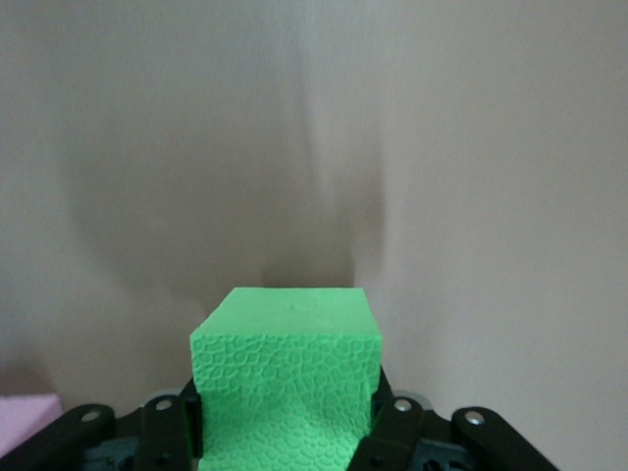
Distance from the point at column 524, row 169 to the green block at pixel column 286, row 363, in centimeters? 14.4cm
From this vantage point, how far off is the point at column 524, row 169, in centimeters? 18.0cm
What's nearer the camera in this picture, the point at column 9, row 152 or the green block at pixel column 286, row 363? The green block at pixel column 286, row 363
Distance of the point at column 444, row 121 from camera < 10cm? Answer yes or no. No
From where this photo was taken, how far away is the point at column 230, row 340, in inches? 4.6in
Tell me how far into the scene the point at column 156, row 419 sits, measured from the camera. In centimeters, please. 10.7cm
